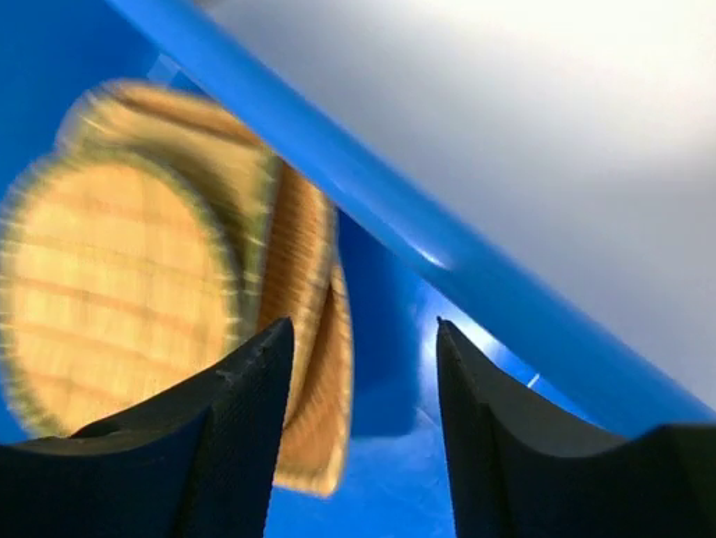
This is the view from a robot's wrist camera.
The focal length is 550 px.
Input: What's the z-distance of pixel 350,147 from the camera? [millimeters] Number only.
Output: 171
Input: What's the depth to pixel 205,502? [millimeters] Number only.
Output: 83
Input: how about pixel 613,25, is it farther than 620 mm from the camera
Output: Nope.
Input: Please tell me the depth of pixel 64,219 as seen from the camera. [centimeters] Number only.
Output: 31.2
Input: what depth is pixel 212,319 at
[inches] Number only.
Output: 11.1
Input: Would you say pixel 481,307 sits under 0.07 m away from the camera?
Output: Nope.
